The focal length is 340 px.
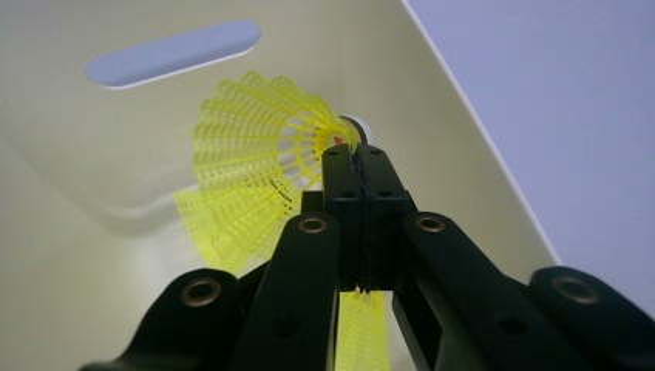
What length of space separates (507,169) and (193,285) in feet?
0.926

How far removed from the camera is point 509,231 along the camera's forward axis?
0.266 m

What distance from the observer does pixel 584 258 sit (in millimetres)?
268

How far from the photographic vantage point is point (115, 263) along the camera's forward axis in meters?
0.220

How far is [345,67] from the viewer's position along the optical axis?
19.4cm

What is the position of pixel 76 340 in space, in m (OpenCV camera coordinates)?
(-0.156, 0.097, 0.207)

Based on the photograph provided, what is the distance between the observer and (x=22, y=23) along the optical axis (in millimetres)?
126

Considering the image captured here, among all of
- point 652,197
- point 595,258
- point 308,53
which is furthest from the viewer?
point 652,197

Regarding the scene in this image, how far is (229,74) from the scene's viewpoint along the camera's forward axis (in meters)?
0.191

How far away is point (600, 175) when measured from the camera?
29.1 centimetres

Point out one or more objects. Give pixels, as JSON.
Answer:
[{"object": "yellow shuttlecock", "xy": [255, 166]}]

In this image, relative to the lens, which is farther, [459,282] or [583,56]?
[583,56]

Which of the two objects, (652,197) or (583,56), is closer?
(652,197)

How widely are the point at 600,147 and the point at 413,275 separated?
1.057 ft

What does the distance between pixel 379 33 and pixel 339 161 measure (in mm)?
74

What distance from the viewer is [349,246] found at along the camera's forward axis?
0.090m

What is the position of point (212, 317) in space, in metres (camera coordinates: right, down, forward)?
(-0.019, 0.022, 0.056)

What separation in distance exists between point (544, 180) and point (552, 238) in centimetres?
5.0
